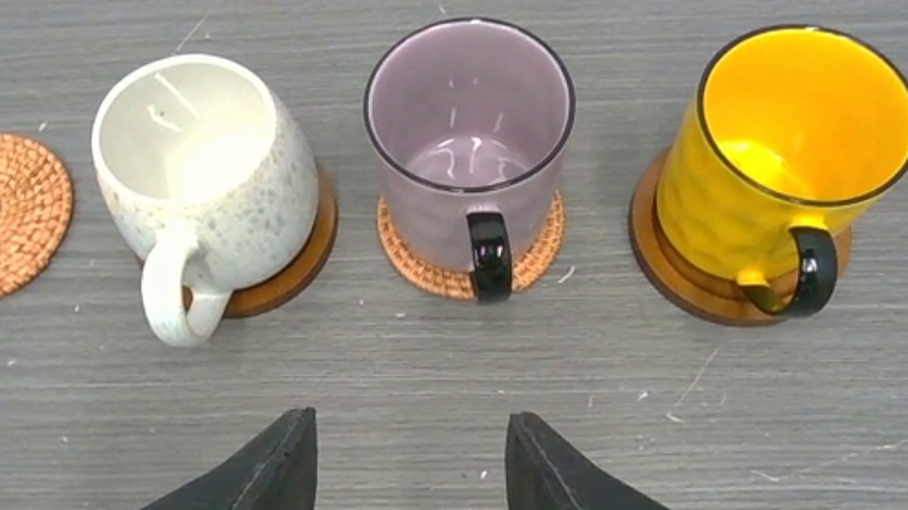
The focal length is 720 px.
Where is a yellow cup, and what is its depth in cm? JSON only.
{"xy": [802, 125], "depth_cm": 33.4}
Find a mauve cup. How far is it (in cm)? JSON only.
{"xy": [468, 101], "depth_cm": 35.7}
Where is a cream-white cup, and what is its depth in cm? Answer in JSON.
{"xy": [158, 144], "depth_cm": 33.2}
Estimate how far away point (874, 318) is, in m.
0.36
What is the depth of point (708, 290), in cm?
35.5
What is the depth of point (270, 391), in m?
0.36
